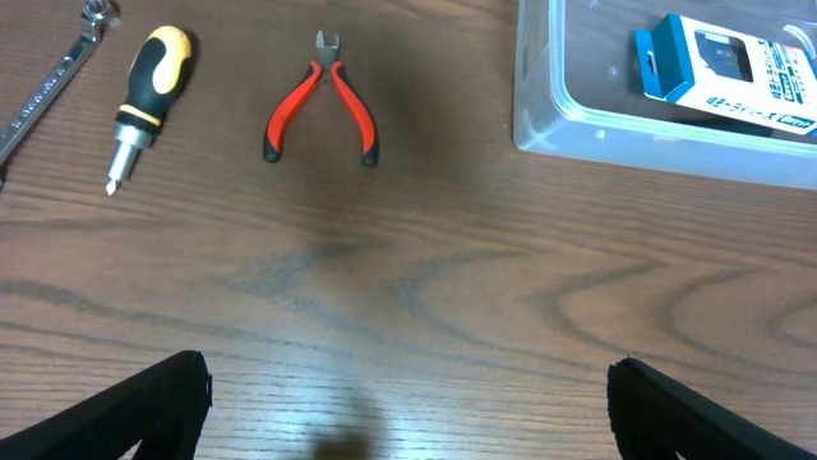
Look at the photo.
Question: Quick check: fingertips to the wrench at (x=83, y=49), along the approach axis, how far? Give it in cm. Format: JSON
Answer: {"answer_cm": 24.2}

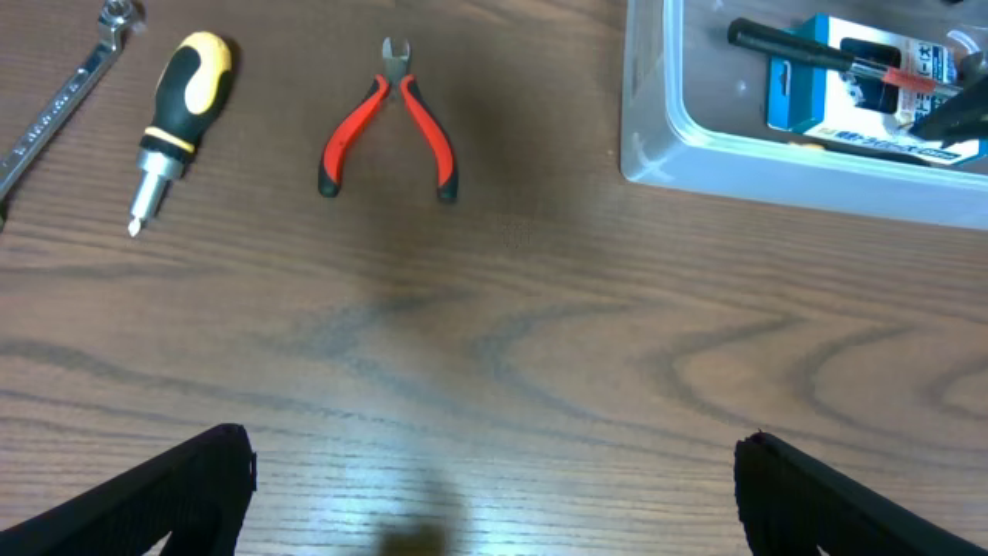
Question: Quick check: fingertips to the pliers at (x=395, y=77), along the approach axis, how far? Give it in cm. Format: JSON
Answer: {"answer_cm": 26.6}

